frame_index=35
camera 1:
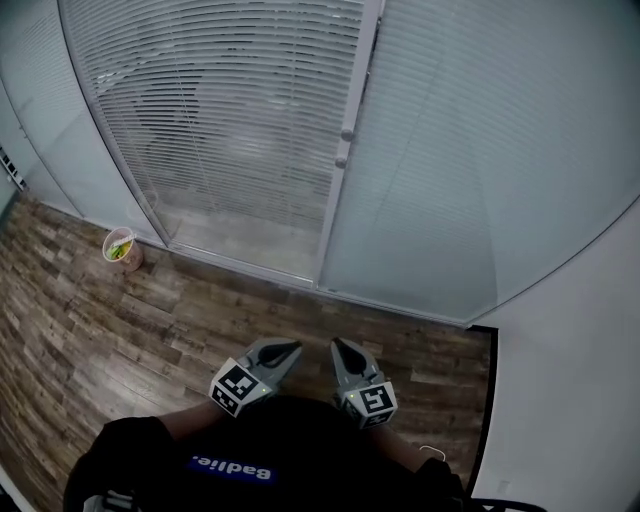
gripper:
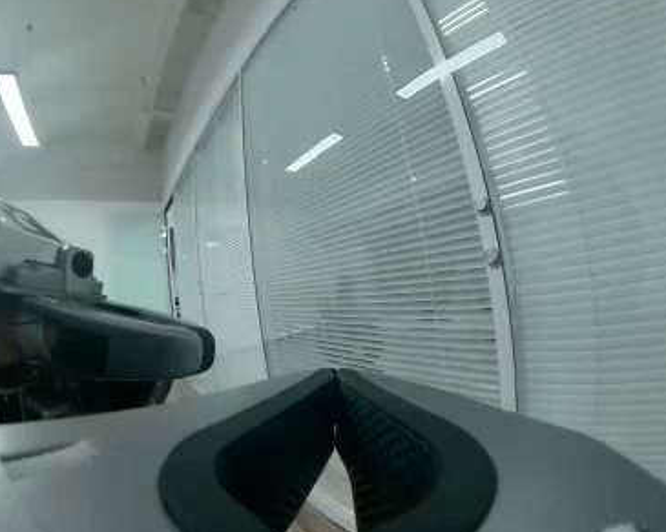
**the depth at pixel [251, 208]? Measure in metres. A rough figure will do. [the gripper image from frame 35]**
1.16 m

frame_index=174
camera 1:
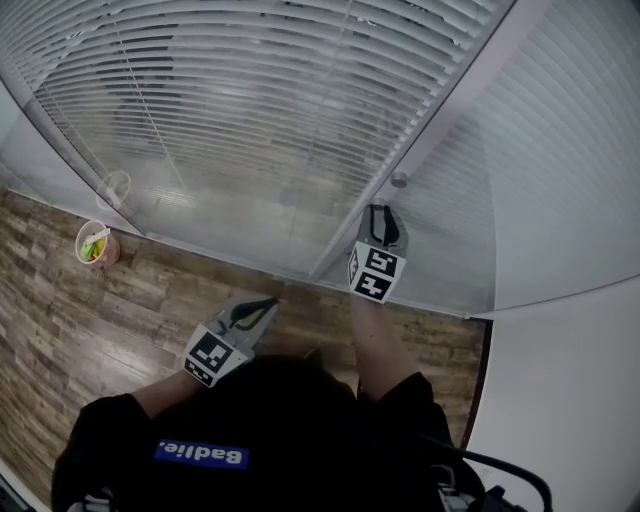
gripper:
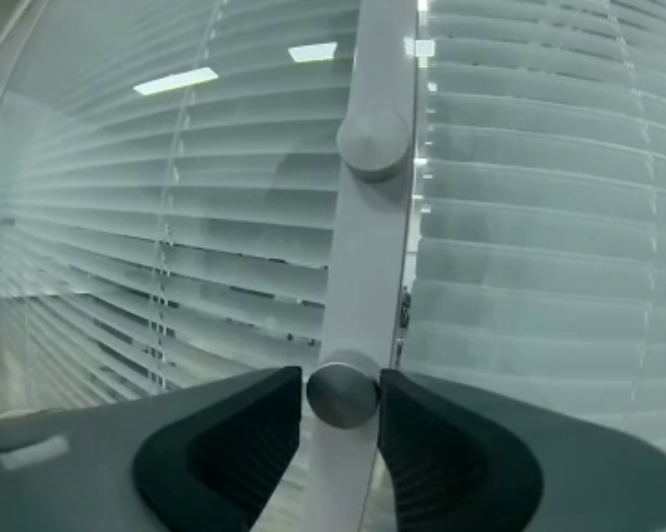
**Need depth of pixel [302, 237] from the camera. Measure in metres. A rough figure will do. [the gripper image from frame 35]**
0.89 m

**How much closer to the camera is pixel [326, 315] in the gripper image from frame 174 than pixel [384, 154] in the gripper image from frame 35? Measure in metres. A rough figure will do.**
0.49 m

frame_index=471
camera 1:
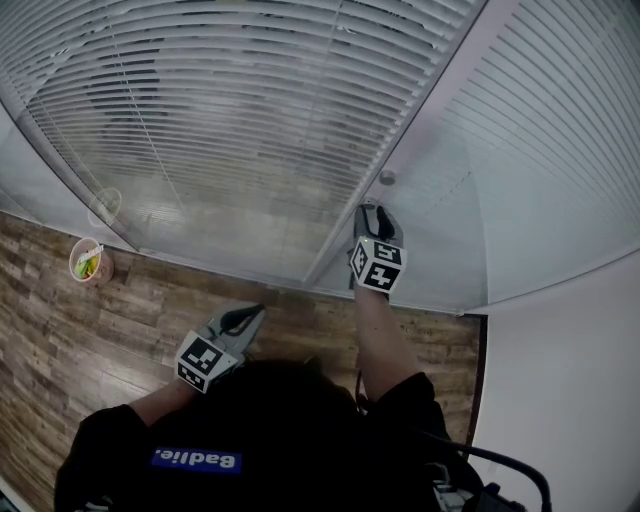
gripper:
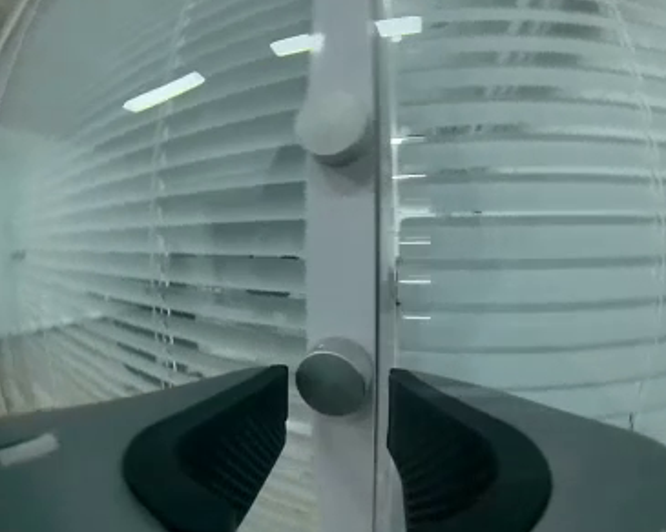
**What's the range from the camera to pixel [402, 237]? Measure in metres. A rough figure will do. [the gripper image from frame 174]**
0.12 m

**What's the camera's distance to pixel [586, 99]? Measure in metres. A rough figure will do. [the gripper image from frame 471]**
0.09 m

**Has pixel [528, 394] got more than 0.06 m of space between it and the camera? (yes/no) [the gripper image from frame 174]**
yes

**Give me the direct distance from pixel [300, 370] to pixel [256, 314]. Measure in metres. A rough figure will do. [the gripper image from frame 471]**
0.07 m

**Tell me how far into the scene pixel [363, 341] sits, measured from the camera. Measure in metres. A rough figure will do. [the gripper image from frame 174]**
0.13 m

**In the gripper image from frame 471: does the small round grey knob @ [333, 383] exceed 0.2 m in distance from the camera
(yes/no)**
no

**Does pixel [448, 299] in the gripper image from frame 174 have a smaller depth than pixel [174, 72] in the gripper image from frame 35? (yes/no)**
yes

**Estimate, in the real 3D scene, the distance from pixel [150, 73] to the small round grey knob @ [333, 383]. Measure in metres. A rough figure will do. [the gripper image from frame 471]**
0.30 m

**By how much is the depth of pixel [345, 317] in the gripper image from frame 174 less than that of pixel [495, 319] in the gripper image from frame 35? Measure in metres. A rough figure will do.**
0.32 m

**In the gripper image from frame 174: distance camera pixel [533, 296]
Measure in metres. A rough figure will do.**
0.12 m

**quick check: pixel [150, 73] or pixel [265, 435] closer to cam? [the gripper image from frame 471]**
pixel [265, 435]

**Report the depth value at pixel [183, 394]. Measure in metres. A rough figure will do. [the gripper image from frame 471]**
0.07 m

